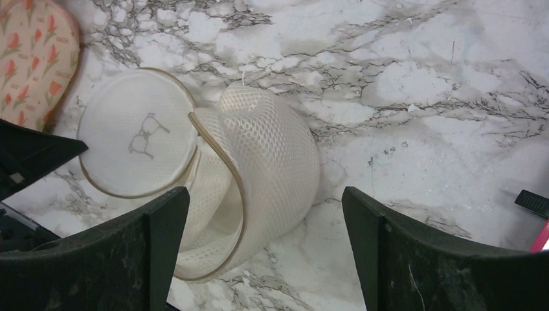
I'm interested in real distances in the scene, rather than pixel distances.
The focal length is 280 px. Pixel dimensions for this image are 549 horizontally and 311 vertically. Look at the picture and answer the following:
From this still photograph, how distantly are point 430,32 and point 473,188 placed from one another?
15.6 cm

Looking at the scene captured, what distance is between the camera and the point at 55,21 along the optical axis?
16.61 inches

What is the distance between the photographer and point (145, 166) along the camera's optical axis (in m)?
0.346

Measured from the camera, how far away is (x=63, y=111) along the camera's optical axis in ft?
1.491

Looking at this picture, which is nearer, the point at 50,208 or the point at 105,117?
the point at 105,117

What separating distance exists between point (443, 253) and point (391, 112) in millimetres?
244

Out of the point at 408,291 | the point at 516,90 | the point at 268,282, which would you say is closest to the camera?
the point at 408,291

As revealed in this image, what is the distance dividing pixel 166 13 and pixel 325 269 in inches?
15.56

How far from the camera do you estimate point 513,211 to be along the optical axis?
0.799 ft

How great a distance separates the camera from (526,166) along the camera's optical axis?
24.3cm

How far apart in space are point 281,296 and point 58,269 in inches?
11.27

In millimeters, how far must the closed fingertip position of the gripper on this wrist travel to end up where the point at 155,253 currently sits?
60

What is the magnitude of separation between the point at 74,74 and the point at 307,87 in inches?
15.35

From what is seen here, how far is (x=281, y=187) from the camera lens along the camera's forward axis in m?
0.260

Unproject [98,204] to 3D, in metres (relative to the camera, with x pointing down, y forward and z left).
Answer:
(0.070, 0.414, 0.265)

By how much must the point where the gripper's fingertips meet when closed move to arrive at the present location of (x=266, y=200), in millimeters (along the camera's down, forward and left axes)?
(20, 101, 2)

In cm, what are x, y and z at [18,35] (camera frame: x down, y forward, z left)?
(-20.3, 46.4, 43.1)

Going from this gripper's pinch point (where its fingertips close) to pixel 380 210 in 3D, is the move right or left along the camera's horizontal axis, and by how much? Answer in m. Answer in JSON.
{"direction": "right", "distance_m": 0.046}

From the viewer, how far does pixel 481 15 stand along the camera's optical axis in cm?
26.2

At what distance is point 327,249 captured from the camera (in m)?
0.296

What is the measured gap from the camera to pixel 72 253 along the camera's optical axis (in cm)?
6.6

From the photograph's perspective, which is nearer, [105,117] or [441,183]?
[441,183]

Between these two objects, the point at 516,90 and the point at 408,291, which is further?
the point at 516,90

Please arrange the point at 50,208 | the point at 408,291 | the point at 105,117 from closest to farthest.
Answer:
the point at 408,291, the point at 105,117, the point at 50,208

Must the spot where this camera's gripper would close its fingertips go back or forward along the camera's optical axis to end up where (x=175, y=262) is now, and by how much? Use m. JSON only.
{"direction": "back", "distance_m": 0.020}

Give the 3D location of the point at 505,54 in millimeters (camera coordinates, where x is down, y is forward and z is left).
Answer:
(-94, 253, -210)

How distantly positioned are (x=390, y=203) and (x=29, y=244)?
1.748 ft
